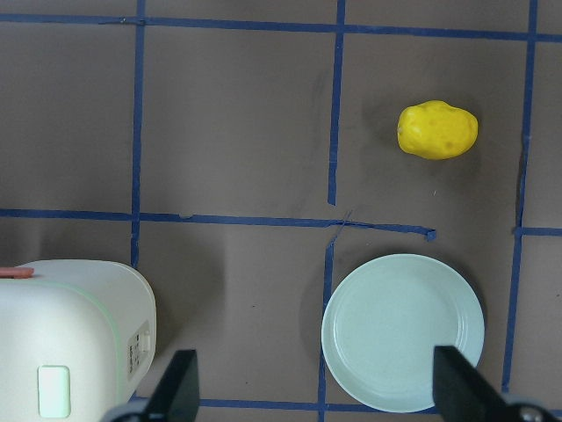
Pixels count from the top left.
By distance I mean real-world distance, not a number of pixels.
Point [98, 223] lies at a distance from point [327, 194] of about 0.29 meters.
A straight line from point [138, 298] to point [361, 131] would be 0.32 meters long.
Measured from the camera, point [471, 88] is 0.49 meters away.
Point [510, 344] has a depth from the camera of 0.51 meters.
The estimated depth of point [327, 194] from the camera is 0.50 meters.
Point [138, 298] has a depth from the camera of 0.44 meters.
